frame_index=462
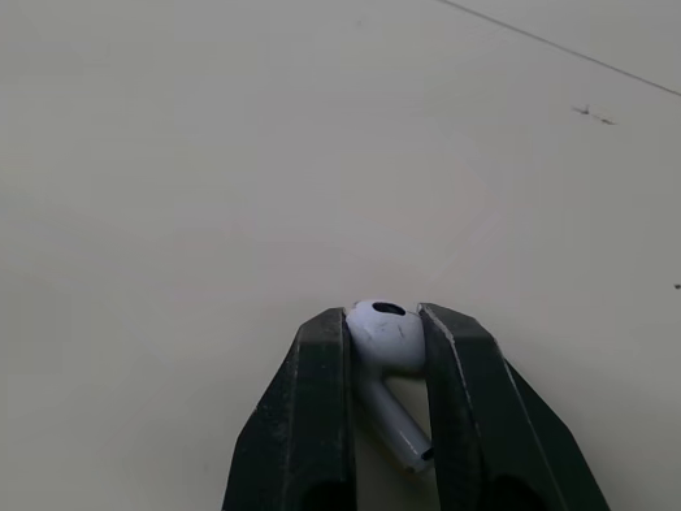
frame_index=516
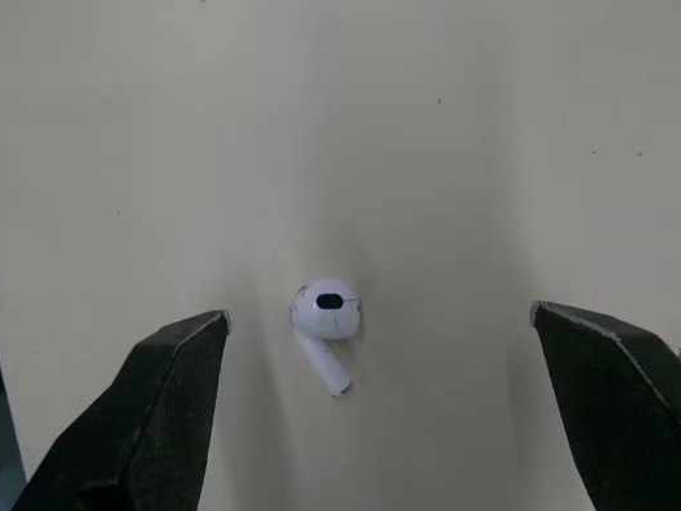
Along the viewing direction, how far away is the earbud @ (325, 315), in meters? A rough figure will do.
About 0.12 meters
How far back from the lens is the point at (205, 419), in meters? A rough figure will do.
About 0.09 meters
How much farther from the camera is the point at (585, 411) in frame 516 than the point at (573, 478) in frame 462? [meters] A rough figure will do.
0.02 meters
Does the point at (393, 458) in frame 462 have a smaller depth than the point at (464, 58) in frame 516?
Yes
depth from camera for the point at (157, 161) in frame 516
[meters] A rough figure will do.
About 0.12 meters
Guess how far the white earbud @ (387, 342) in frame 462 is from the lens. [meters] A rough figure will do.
About 0.09 meters
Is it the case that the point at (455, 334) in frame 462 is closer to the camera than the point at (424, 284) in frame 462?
Yes
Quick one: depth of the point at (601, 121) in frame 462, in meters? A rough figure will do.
About 0.14 meters
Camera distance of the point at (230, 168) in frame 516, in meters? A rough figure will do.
About 0.12 meters
